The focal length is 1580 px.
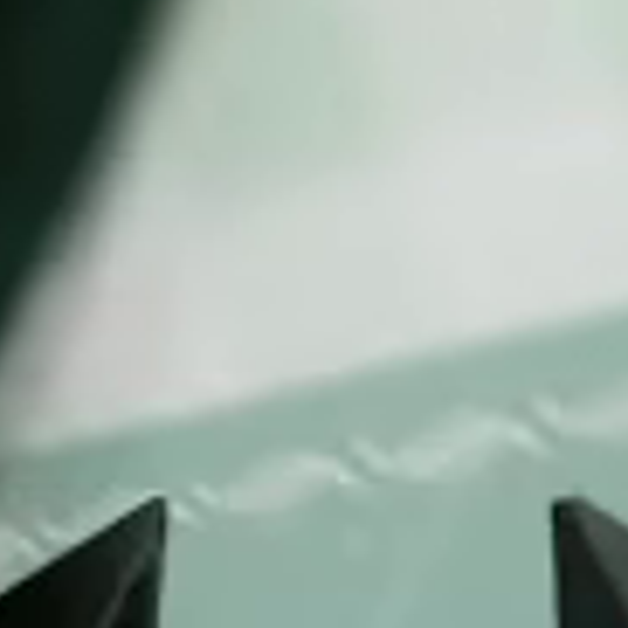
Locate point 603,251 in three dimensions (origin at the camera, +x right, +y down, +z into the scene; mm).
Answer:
(51, -11, 276)

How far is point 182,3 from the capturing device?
0.942ft

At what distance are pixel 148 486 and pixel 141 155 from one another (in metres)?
0.07

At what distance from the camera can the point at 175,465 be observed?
0.32 m

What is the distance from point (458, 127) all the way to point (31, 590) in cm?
14.0

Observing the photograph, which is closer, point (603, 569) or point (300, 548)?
point (603, 569)

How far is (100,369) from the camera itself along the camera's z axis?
0.32 meters

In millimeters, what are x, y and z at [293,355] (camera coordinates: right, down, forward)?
(-4, 8, 303)

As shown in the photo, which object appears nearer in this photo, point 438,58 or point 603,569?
point 603,569

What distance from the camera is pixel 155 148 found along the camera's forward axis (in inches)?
11.74

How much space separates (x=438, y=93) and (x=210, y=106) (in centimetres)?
4.4

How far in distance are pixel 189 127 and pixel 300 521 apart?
0.264 feet

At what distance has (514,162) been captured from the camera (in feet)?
0.91

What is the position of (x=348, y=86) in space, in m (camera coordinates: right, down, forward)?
(0.006, -0.041, 0.282)

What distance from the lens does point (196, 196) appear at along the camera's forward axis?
298mm

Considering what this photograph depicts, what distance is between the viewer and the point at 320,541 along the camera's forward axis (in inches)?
12.34

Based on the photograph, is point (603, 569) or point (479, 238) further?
point (479, 238)

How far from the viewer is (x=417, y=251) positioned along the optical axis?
28.8 centimetres

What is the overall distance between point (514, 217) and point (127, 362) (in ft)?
0.28

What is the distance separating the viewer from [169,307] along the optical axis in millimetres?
308

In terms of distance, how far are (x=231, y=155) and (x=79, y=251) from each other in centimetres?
3.9
